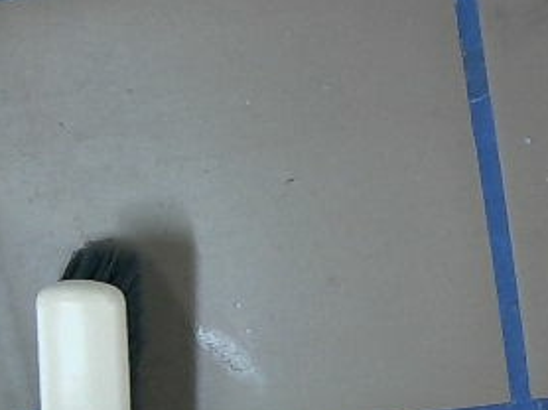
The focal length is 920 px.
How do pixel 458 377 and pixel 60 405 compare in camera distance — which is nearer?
pixel 60 405

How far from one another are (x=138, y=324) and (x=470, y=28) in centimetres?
21.6

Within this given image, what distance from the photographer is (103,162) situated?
45.0 cm

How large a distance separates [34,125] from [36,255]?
2.52 inches

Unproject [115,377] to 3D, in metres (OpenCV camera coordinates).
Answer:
(-0.069, 0.076, 0.417)

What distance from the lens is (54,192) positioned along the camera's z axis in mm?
457

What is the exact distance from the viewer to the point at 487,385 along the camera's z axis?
0.443 metres

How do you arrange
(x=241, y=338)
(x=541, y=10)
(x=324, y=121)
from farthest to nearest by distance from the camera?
1. (x=241, y=338)
2. (x=324, y=121)
3. (x=541, y=10)

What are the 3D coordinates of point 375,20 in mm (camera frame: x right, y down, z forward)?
(46, -84, 416)

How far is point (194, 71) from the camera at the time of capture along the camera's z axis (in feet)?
1.424

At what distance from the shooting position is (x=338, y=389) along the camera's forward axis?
455mm

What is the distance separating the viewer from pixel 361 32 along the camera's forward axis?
0.418 metres

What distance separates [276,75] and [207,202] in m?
0.070

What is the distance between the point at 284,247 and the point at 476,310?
3.82 inches

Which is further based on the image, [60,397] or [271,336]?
[271,336]

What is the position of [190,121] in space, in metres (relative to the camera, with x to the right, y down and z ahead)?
(-0.039, -0.040, 0.439)

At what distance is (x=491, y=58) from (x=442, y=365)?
15.1 centimetres

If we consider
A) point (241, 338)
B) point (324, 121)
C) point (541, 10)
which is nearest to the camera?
point (541, 10)

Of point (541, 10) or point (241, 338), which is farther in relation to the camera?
point (241, 338)

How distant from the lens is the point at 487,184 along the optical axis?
423mm

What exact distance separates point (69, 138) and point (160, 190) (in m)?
0.049

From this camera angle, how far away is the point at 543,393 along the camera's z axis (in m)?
0.439

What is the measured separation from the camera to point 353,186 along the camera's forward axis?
433 millimetres
